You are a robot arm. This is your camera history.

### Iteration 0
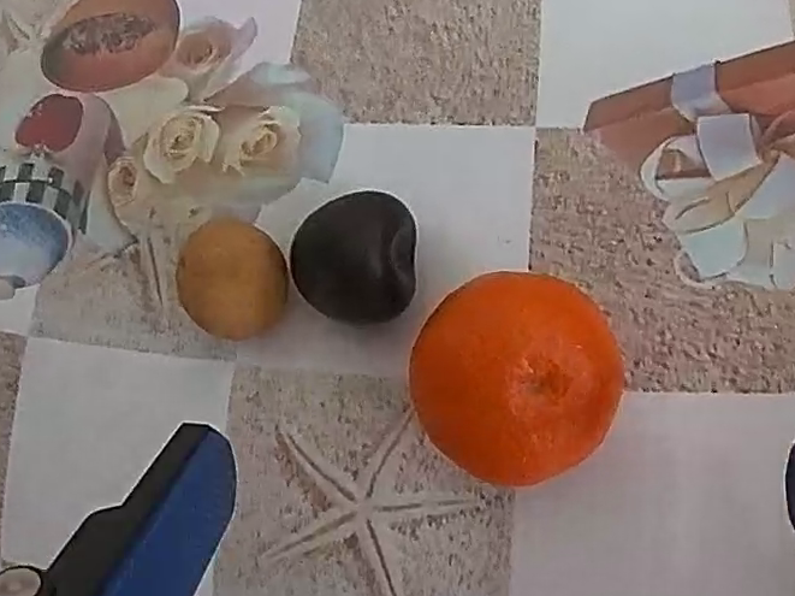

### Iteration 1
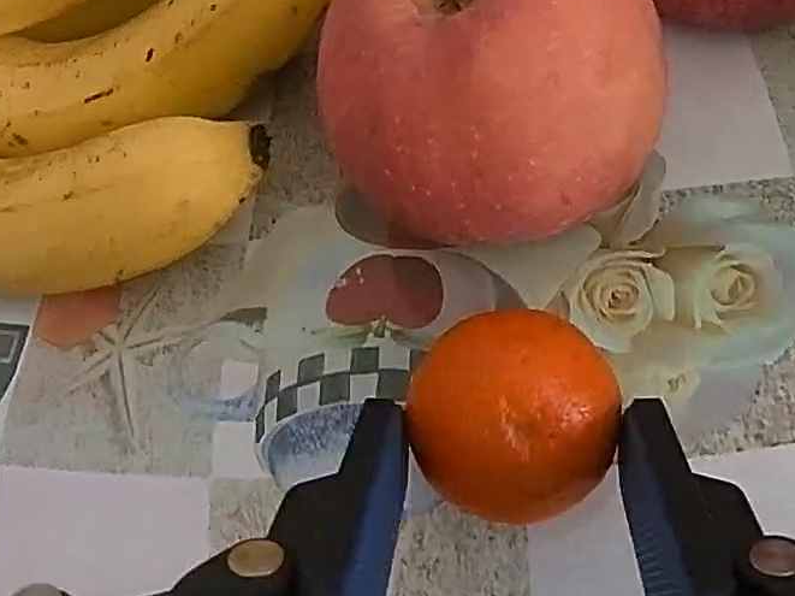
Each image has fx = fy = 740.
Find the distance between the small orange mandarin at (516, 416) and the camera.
4.4 in
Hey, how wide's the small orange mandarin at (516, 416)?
1.4 in
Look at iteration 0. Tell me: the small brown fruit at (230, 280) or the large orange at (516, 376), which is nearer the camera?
The large orange
